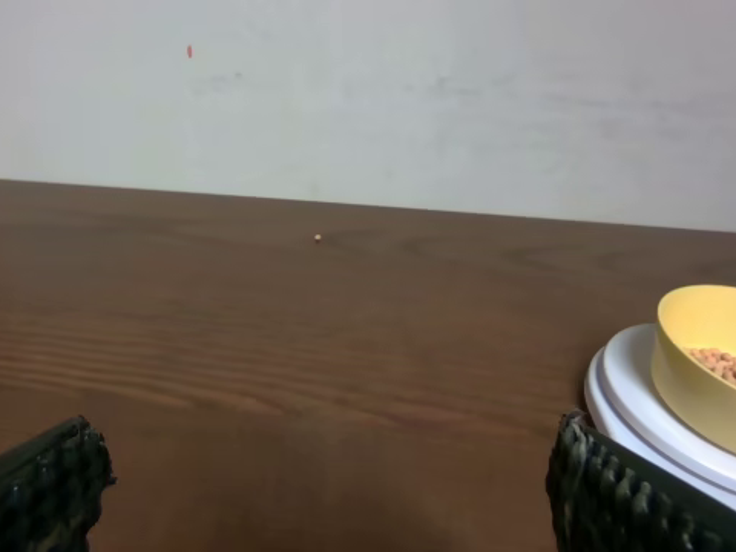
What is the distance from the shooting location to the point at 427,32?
0.52 m

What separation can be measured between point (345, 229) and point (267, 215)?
9.4 centimetres

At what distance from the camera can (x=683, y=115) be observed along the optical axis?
557 millimetres

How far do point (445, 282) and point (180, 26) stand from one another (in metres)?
0.39

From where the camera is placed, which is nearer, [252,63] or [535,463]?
[535,463]

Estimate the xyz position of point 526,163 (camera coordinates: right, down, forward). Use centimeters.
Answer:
(18.1, -12.9, 58.5)

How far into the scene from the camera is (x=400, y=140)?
573 mm

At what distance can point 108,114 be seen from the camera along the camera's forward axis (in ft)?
1.84

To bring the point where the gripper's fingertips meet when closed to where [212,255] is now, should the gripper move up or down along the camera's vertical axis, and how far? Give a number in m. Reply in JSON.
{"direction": "up", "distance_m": 0.054}

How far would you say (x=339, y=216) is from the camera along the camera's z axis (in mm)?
577

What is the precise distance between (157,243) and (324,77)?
0.823 feet

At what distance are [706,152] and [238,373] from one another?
1.840ft

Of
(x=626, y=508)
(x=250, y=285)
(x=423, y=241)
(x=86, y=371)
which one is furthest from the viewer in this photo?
(x=423, y=241)

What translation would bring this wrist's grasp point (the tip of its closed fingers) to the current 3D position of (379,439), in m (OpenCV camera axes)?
(0.014, 0.066, 0.211)

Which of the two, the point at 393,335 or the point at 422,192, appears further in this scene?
the point at 422,192

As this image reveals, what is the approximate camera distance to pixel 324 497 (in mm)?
267

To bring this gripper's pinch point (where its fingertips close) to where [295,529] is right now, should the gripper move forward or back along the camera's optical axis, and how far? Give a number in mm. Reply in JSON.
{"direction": "forward", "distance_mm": 155}

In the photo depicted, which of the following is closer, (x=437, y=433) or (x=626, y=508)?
(x=626, y=508)

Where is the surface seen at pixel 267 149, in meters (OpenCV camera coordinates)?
(-0.119, -0.149, 0.580)

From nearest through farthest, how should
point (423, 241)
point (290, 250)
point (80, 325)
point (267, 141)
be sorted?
point (80, 325)
point (290, 250)
point (423, 241)
point (267, 141)

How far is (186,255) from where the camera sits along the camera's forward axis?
0.48 meters

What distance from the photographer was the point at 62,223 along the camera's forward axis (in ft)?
1.68

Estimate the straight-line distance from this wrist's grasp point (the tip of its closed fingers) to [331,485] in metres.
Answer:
0.20

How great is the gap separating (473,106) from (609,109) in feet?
0.48

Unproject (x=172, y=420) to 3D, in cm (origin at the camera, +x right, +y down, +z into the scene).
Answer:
(-12.2, 9.0, 30.1)

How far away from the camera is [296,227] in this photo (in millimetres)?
546

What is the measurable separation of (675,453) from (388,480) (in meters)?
0.15
